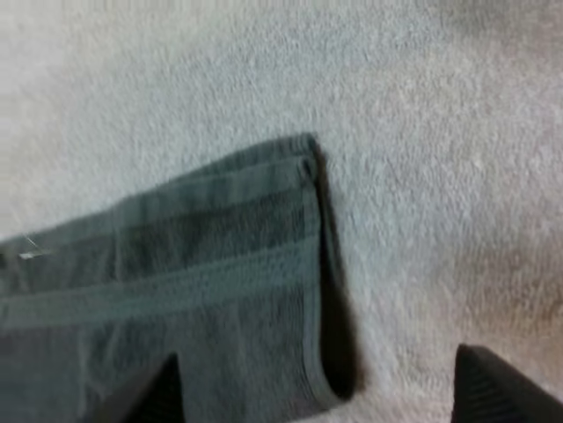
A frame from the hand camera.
How far does the camera sit from the surface at [258, 78]? Reply in plain English.
From the look of it, the surface at [258, 78] is 303 mm from the camera.
Let me know the depth of the surface at [138, 284]. Reply in plain English.
Measured from the camera, the surface at [138, 284] is 336 mm away.
Depth to the surface at [60, 60], please. Reply in plain English.
In camera coordinates, the surface at [60, 60] has a depth of 405 mm.
distance from camera to the surface at [164, 152]? Reply in plain English.
The surface at [164, 152] has a depth from the camera of 340 mm.
Depth comparison between the surface at [215, 115] and the surface at [13, 408]: which is farther? Reply in plain English.
Of the surface at [215, 115] and the surface at [13, 408], the camera is farther from the surface at [13, 408].
What's the distance between the surface at [138, 284] and the surface at [13, 408]? Reply in plain English.
The estimated distance from the surface at [13, 408] to the surface at [138, 284] is 155 mm.
Range to the surface at [97, 293]? Reply in plain English.
The surface at [97, 293] lies at roughly 355 mm from the camera.
